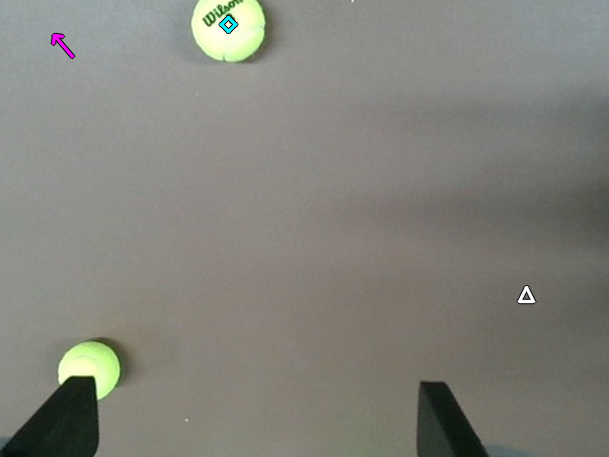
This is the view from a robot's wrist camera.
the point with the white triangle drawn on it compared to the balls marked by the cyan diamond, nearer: the balls marked by the cyan diamond
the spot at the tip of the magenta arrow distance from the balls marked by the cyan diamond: 20 centimetres
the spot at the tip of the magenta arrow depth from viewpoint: 54 centimetres
